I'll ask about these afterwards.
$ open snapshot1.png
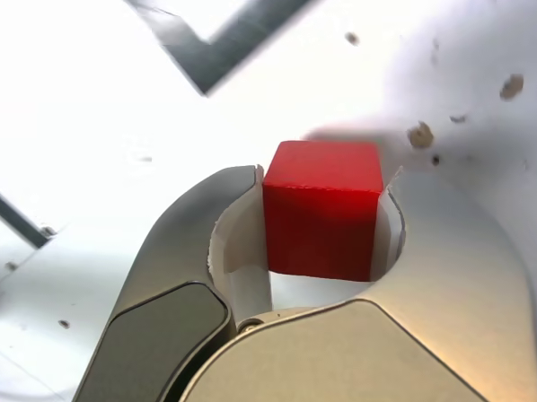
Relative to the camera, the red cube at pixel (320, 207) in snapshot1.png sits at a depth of 0.11 metres.
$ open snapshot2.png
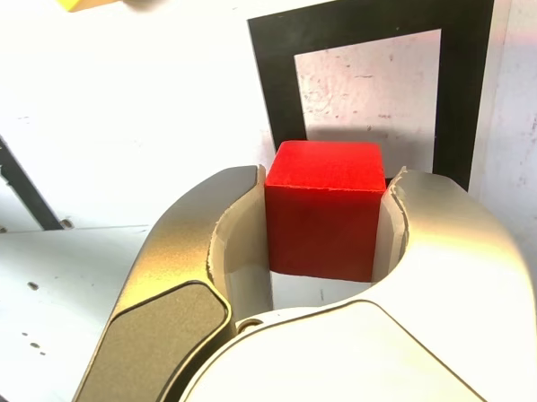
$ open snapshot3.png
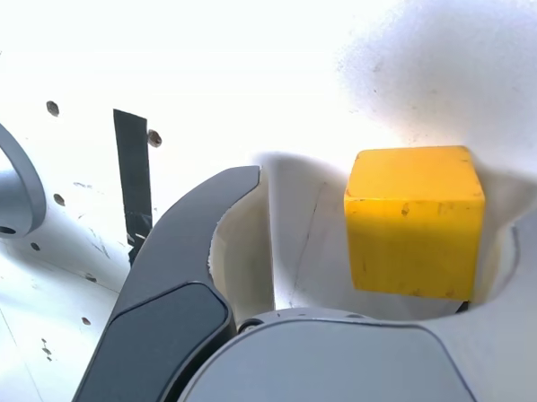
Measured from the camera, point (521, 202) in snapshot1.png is 0.17 metres away.
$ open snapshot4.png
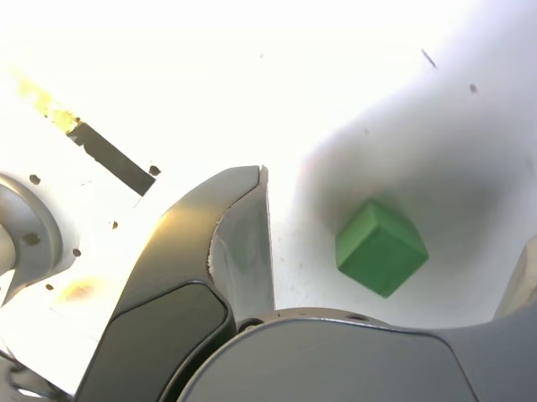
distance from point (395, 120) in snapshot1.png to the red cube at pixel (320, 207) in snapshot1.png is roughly 0.08 metres
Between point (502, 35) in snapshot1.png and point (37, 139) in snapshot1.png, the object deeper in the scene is point (37, 139) in snapshot1.png.
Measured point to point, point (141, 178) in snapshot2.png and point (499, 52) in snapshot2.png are 0.19 metres apart.
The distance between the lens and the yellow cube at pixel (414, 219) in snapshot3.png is 0.11 metres.
